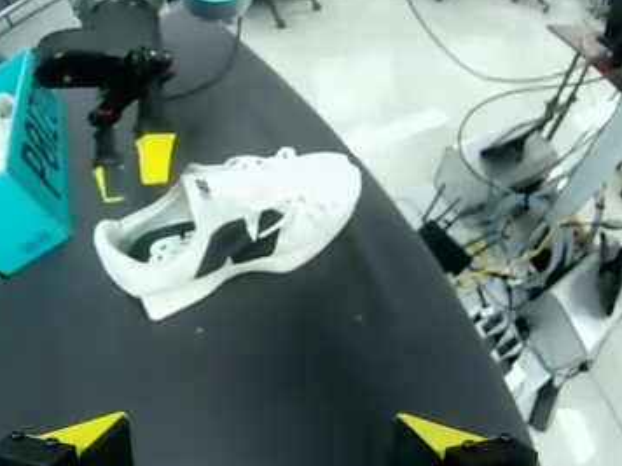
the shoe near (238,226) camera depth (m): 0.3
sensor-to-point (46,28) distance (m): 2.1
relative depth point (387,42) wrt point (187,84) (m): 1.5
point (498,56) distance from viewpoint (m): 2.1
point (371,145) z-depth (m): 1.6
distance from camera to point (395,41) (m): 2.1
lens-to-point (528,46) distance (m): 2.2
